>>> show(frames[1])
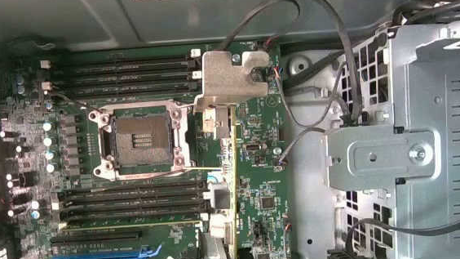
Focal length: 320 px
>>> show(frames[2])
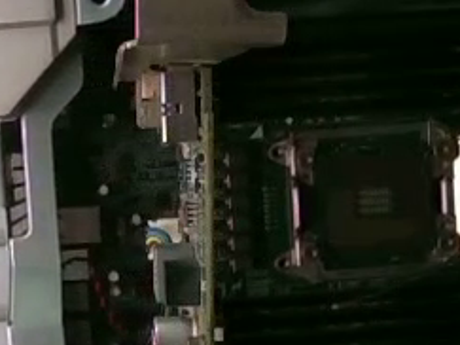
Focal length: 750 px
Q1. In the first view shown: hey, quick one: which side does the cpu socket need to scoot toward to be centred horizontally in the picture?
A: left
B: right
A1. B

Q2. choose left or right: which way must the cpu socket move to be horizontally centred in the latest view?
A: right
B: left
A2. B

